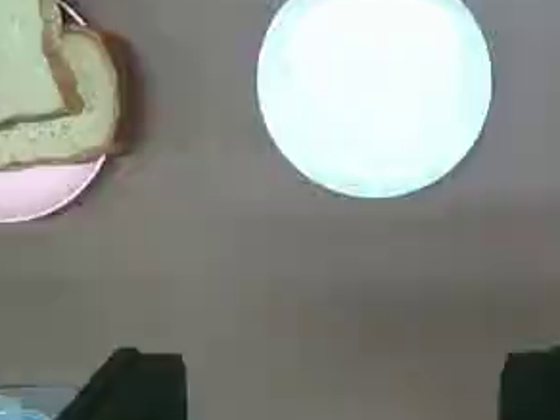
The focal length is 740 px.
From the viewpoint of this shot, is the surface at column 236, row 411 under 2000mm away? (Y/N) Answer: Y
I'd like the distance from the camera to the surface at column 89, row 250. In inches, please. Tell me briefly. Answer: The depth of the surface at column 89, row 250 is 26.6in.
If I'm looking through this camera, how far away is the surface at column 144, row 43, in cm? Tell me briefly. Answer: In this image, the depth of the surface at column 144, row 43 is roughly 62.8cm.
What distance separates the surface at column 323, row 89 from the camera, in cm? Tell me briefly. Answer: The camera is separated from the surface at column 323, row 89 by 59.6cm.
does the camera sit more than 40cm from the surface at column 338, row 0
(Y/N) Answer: Y
